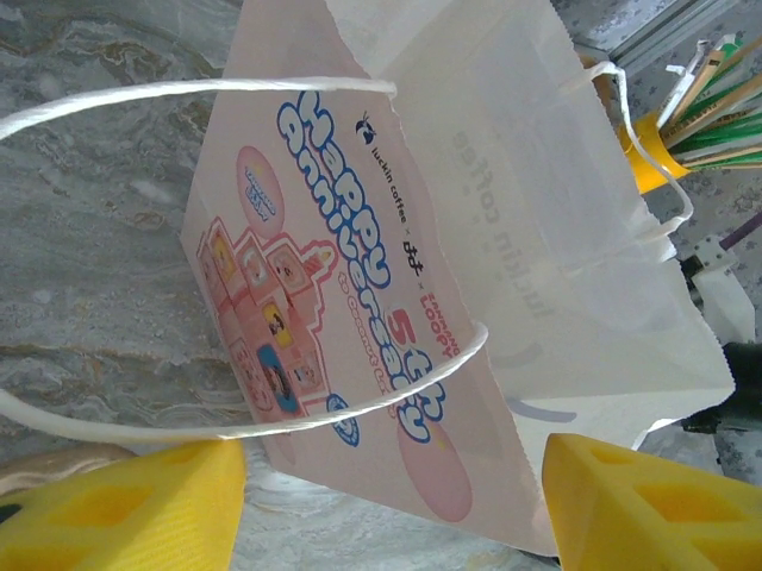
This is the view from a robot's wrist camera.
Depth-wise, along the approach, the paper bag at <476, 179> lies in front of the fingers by 18.0 cm.
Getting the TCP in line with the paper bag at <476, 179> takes 4.4 cm to the right and 1.6 cm up.
